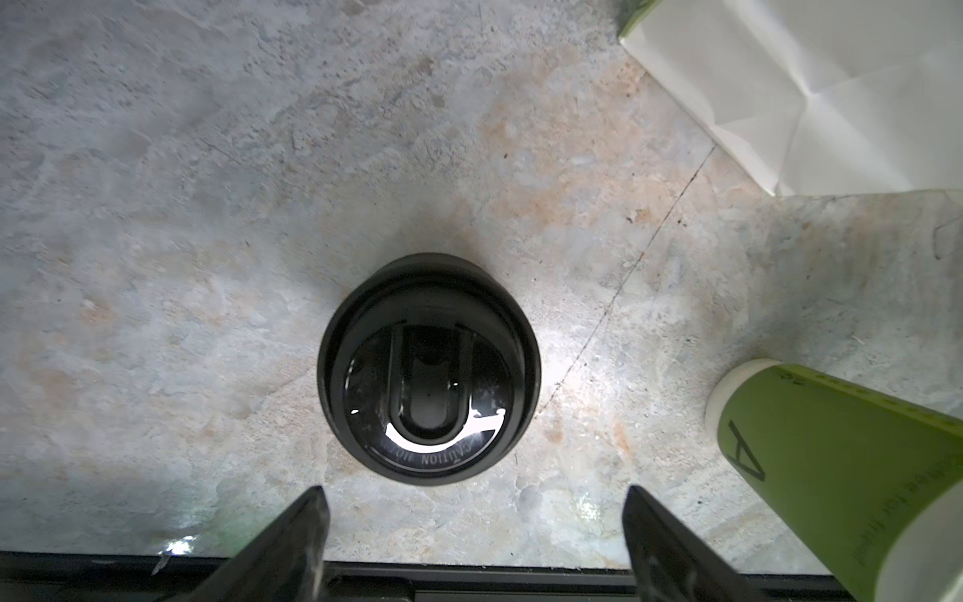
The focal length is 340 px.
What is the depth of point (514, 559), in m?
0.226
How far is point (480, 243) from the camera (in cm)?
16.9
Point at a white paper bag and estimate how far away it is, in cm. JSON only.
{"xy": [824, 89], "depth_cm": 10.6}
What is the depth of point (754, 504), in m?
0.228
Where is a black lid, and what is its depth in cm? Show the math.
Position in the image: (429, 368)
Opposite edges: (348, 297), (510, 448)
Size in the image = sqrt((510 - 348)^2 + (448 - 297)^2) = 221 px
True size: about 8.8 cm
Distance = focal length * true size / size in the image = 340 * 8.8 / 221 = 13.5 cm
